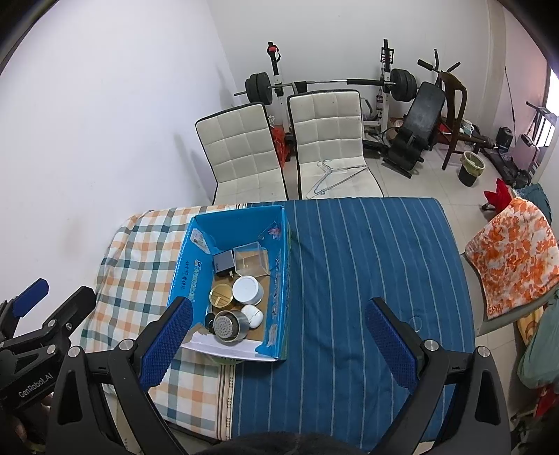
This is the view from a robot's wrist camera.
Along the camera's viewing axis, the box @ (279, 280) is 17.0 inches out.
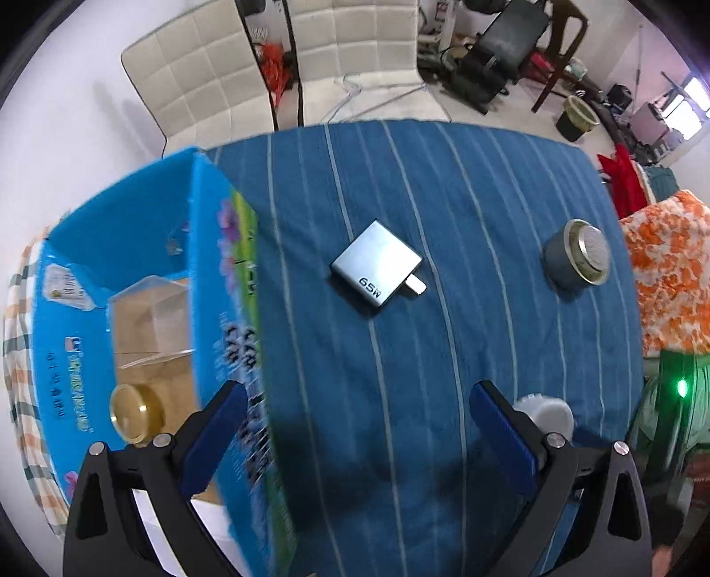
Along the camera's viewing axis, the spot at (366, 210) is 9.5 inches out.
